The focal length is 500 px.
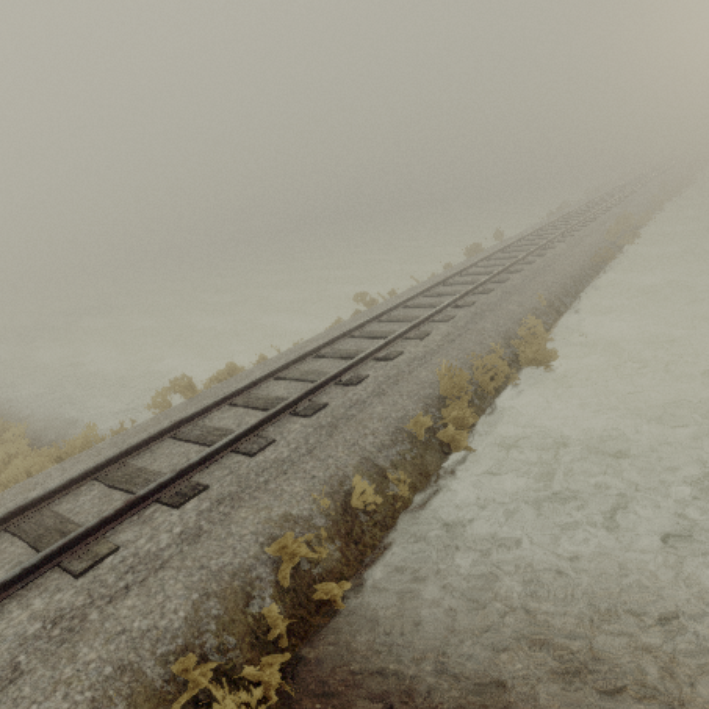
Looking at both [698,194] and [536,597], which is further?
[698,194]

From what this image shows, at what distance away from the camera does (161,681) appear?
4002mm

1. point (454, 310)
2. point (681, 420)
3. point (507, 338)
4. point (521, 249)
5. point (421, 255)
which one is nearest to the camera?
point (681, 420)

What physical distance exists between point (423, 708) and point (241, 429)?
463cm

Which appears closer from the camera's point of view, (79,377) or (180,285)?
(79,377)

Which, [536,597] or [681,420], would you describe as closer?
[536,597]

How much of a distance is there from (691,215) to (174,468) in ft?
112

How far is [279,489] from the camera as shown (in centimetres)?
653

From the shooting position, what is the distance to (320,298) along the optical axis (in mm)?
25843

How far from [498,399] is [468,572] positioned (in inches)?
183

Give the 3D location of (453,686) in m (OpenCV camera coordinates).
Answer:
(0.84, 2.87, 4.23)

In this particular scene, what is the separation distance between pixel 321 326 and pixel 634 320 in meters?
10.1

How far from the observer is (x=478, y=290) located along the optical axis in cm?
1528

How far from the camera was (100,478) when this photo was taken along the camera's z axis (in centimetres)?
706

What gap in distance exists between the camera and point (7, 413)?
13.4 meters

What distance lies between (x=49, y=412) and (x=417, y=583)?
11.9 metres

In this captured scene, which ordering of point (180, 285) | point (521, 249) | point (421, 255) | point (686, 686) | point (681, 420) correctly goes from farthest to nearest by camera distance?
1. point (180, 285)
2. point (421, 255)
3. point (521, 249)
4. point (681, 420)
5. point (686, 686)

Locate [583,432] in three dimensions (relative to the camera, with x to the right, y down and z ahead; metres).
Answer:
(3.70, 1.32, 8.60)
